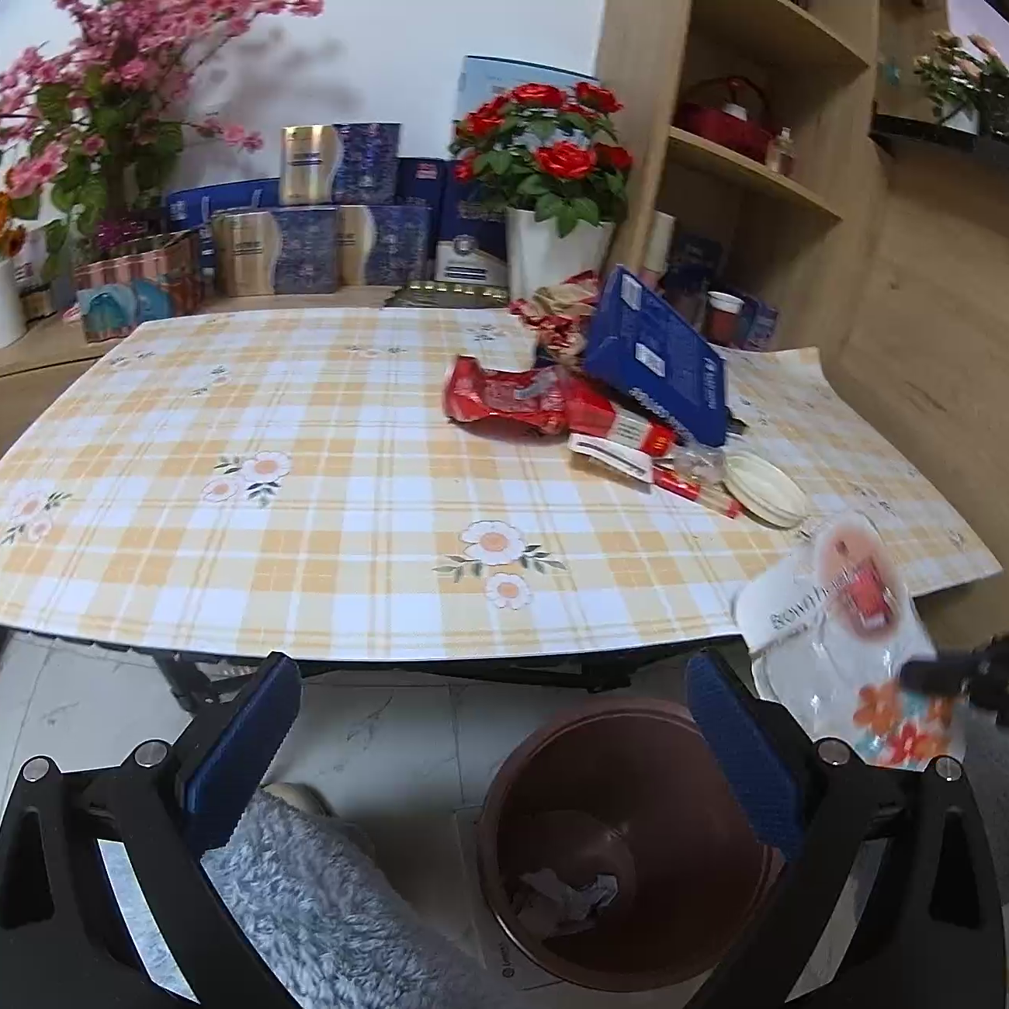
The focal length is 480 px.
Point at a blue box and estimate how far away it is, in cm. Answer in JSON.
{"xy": [641, 348], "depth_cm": 35.6}
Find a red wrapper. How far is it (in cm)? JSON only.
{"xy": [529, 397], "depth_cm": 37.8}
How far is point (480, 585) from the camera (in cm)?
26.6
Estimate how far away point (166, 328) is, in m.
0.525
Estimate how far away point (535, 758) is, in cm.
35.8
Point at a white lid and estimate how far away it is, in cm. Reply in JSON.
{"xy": [771, 495], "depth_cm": 38.4}
